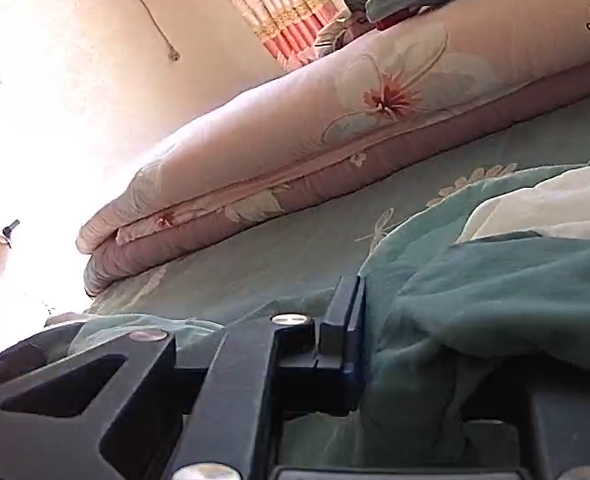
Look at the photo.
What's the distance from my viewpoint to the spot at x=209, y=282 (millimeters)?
1130 millimeters

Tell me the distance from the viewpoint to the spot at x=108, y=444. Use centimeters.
7.1 centimeters

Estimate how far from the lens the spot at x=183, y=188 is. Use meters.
1.287 meters

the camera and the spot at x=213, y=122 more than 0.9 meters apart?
Yep

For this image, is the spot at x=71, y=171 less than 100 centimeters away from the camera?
Nope

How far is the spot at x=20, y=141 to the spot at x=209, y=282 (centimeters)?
135.4 centimeters

